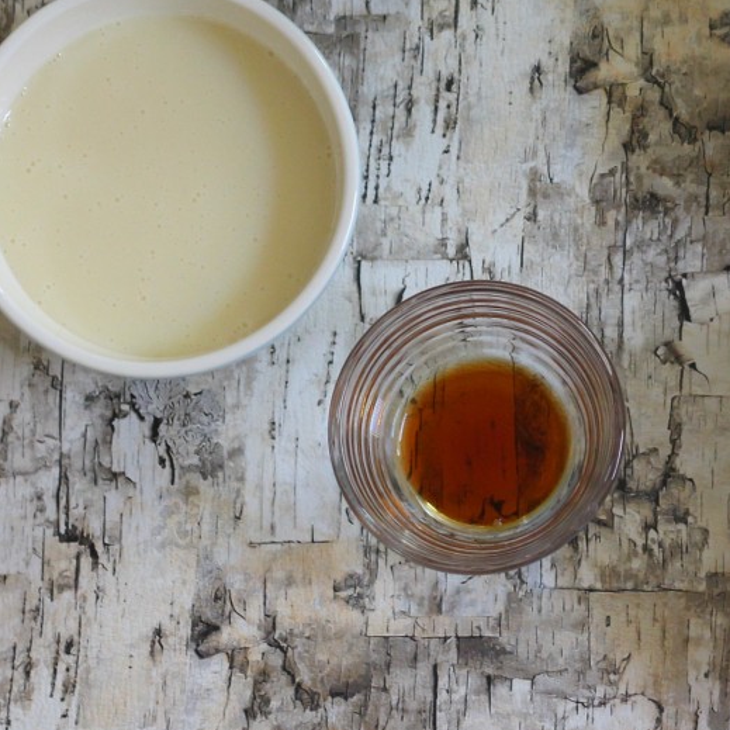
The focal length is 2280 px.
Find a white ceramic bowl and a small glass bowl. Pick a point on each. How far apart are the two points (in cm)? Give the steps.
White ceramic bowl: at (69, 35), depth ≈ 64.8 cm
Small glass bowl: at (436, 352), depth ≈ 66.2 cm
Gap in the image plane ≈ 13.8 cm
Depth gap = 66.2 - 64.8 = 1.4 cm
Total distance = √(gap in the image plane² + depth gap²) = √(13.8² + 1.4²) = 13.9 cm
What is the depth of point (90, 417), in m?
0.67
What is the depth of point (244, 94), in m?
0.65
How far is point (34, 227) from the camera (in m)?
0.65
